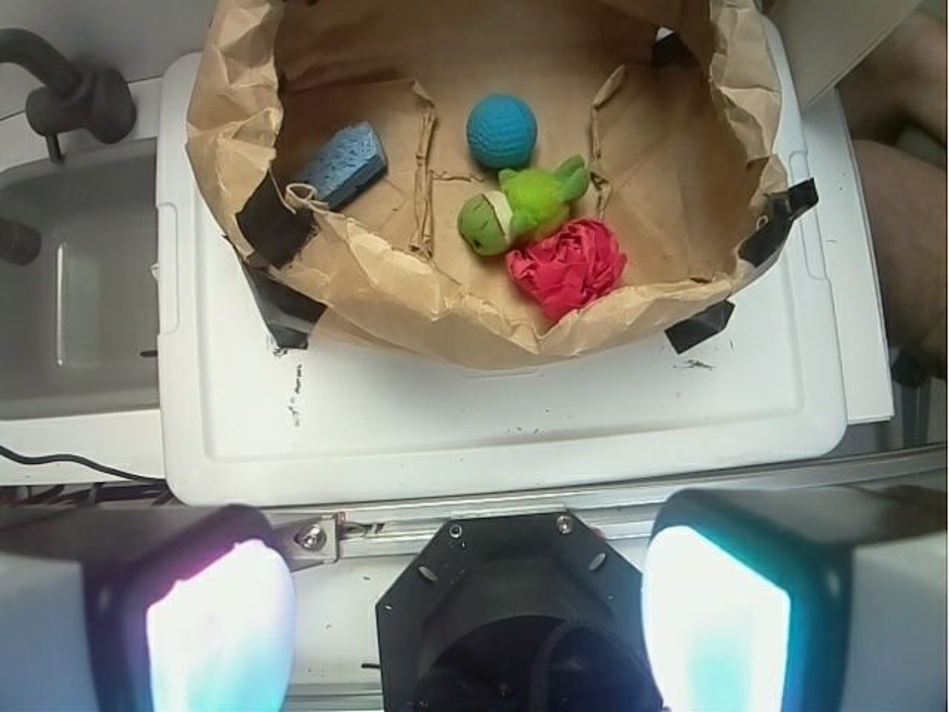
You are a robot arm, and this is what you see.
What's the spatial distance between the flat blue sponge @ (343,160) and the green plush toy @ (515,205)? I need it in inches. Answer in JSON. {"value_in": 4}
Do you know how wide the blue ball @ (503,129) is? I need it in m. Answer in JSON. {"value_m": 0.04}
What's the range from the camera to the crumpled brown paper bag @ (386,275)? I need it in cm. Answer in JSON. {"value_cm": 17}
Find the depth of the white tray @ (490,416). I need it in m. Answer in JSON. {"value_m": 0.28}
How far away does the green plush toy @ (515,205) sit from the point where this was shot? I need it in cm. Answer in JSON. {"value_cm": 26}
